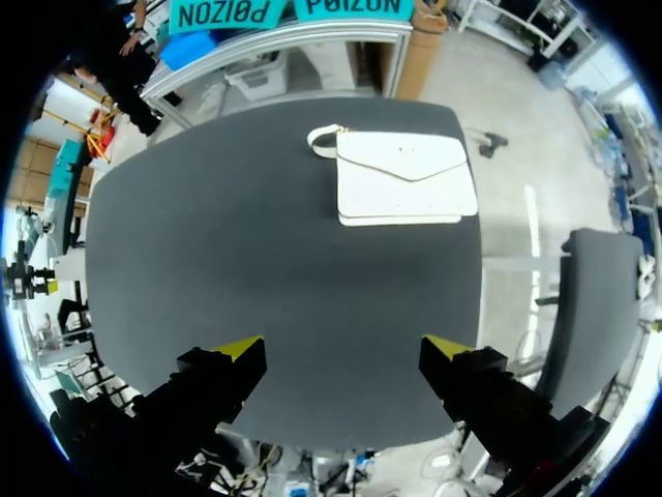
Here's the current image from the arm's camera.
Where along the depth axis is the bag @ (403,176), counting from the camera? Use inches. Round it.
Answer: 10 inches
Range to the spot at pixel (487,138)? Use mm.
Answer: 1024 millimeters
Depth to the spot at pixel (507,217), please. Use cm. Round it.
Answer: 104 centimeters
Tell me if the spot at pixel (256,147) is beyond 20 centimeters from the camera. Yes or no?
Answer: Yes
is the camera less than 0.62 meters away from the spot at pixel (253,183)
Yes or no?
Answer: Yes
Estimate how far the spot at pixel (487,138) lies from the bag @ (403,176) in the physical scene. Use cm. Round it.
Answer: 131 centimeters
